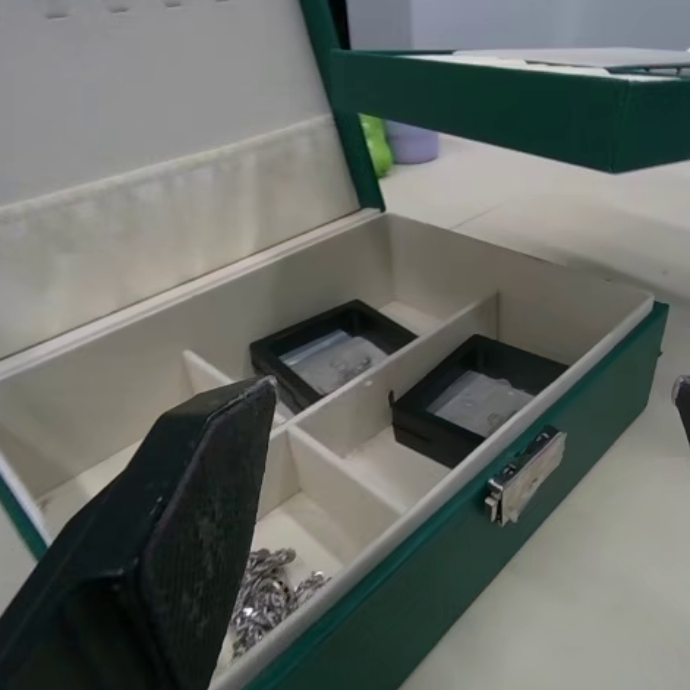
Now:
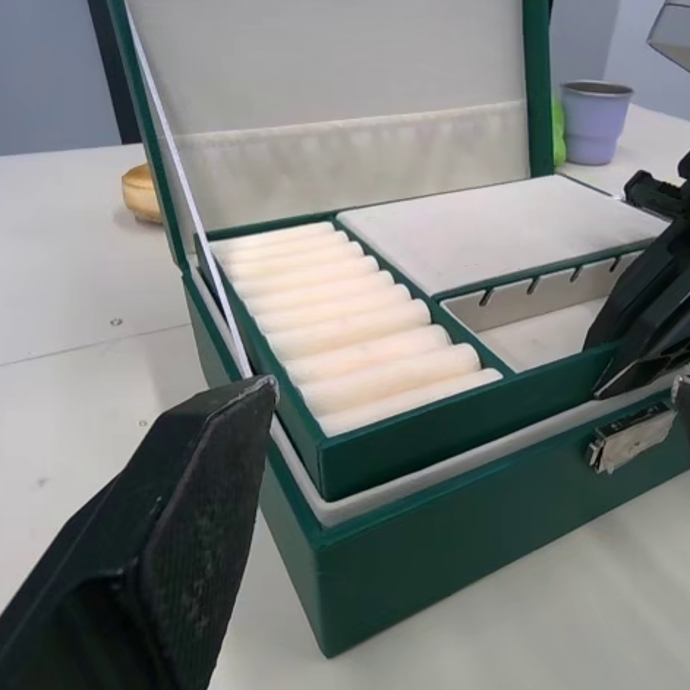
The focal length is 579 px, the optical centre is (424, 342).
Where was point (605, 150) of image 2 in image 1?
[430, 146]
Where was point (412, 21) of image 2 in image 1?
[179, 47]
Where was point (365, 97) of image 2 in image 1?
[143, 143]
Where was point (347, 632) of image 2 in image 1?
out of view
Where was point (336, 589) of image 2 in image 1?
out of view
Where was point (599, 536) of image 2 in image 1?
[519, 580]
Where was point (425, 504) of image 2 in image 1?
[310, 650]
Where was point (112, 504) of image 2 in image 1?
on the gripper
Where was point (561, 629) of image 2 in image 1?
out of view
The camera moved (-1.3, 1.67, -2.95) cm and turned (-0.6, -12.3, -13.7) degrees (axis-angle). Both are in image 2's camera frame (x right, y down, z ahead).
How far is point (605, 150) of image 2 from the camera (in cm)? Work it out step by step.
Same point in image 1: (430, 146)
Lens distortion: small
Without the rotation = (430, 146) rotated by (0.6, 12.3, 13.7) degrees = (605, 155)
Disparity in y = 155 - 150 = 5 px, too small to triangulate
Estimated depth ≈ 63.4 cm
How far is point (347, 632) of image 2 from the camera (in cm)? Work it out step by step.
Same point in image 1: out of view, so can't triangulate
Estimated depth ≈ 17.4 cm
